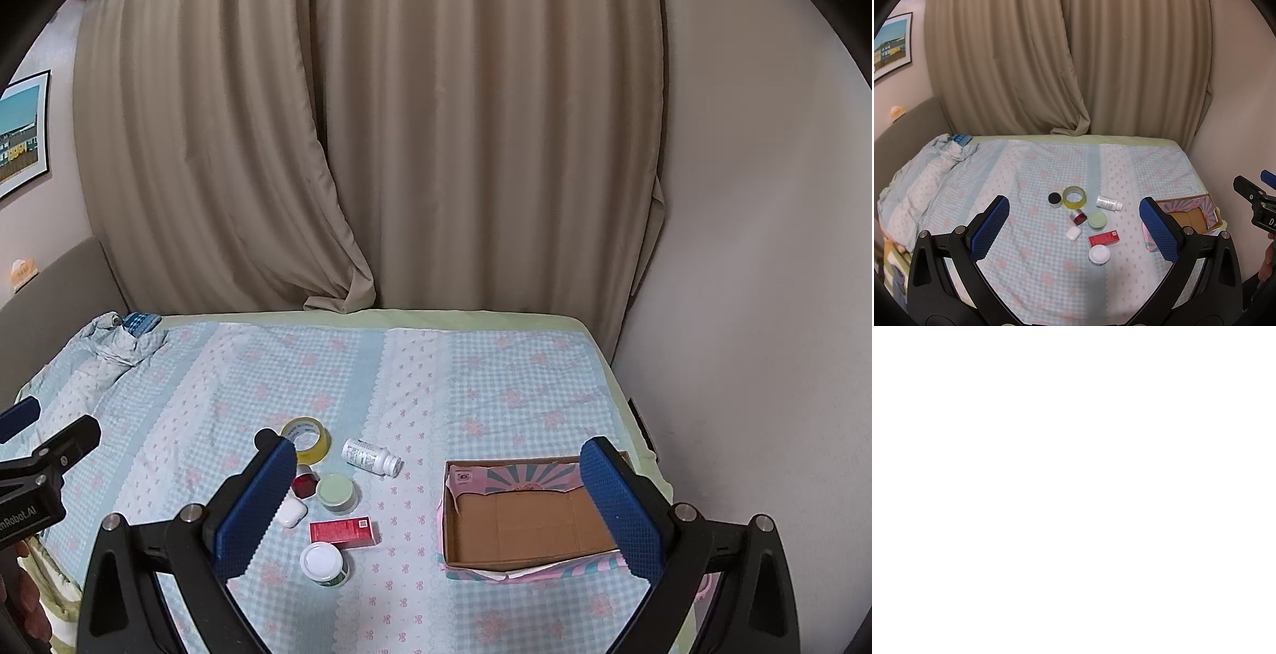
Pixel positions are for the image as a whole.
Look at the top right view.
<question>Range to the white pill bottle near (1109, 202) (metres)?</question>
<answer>0.588 metres</answer>
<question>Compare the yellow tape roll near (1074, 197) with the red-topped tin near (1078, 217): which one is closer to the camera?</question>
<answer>the red-topped tin</answer>
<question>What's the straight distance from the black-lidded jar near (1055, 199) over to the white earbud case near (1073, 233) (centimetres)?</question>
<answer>16.0 centimetres</answer>
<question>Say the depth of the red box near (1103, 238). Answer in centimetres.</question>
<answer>47.4 centimetres</answer>
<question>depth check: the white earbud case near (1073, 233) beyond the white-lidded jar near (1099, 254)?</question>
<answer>yes</answer>
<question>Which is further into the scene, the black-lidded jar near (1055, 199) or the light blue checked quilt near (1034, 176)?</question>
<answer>the light blue checked quilt</answer>
